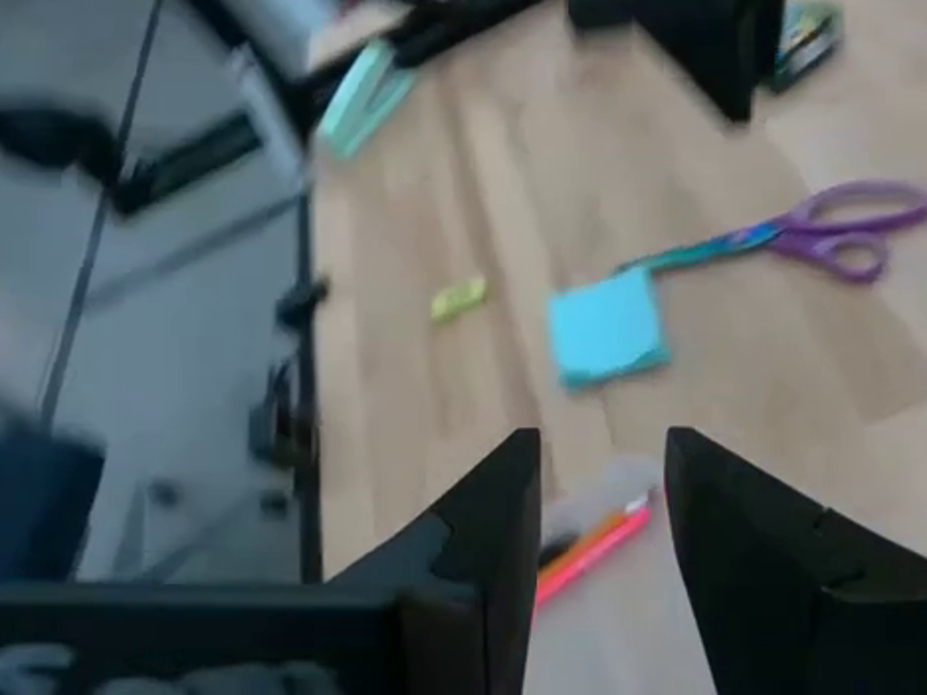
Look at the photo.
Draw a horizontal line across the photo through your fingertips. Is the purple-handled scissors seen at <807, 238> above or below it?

In the photo, the purple-handled scissors seen at <807, 238> is above the fingertips.

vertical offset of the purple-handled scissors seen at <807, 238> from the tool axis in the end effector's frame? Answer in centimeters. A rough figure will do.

Shift 3 cm down.

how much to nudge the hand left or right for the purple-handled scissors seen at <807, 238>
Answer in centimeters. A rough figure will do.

About 17 cm to the right, I think.

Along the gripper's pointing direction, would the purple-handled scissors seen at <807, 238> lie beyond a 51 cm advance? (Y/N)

N

